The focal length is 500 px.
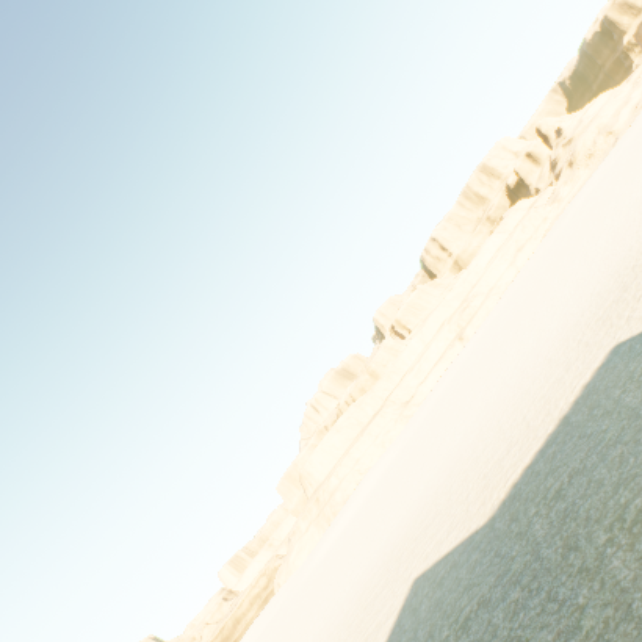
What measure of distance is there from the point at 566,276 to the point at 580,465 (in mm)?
27341

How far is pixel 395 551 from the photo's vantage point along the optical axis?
2394 cm

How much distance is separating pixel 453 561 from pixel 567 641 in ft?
25.9

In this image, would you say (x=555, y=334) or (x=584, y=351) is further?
(x=555, y=334)

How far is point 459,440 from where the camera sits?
96.2ft

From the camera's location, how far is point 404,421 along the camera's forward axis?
80.1 meters

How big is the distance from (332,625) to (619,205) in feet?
108

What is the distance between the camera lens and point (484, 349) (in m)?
53.6

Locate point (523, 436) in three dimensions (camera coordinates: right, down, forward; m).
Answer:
(7.09, 4.15, 18.14)

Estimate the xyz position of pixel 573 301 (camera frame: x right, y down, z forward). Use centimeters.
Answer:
(1300, -86, 2737)

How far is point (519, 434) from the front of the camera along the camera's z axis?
18.8 m

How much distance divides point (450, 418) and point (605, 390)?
26723 millimetres

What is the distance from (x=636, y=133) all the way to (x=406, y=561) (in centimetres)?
6630

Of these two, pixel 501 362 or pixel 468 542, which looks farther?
pixel 501 362

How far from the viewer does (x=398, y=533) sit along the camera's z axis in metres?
26.5

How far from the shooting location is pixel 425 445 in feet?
141

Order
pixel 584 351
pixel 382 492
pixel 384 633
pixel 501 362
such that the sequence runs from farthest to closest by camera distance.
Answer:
1. pixel 382 492
2. pixel 501 362
3. pixel 584 351
4. pixel 384 633

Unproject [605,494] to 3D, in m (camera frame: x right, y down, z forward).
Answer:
(5.55, 3.45, 10.16)

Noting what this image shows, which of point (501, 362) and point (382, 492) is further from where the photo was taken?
point (382, 492)

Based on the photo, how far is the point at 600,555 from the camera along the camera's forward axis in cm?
880

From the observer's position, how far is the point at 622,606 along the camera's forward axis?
291 inches

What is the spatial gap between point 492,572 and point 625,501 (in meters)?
4.30

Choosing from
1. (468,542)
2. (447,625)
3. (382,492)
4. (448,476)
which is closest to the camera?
(447,625)
